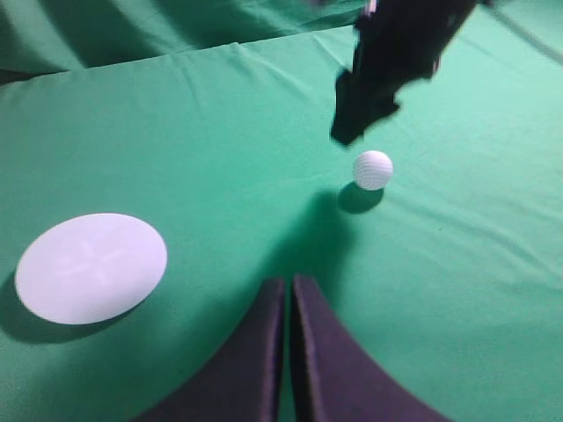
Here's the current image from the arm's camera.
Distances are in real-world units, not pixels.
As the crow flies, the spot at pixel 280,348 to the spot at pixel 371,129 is 0.470 m.
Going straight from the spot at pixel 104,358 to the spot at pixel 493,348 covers 0.284 m.
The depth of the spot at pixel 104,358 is 0.319 m.
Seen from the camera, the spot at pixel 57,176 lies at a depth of 0.475 m.
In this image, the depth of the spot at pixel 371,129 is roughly 0.528 m.
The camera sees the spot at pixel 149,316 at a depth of 0.343 m.
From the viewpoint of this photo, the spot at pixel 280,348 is 0.085 m away.
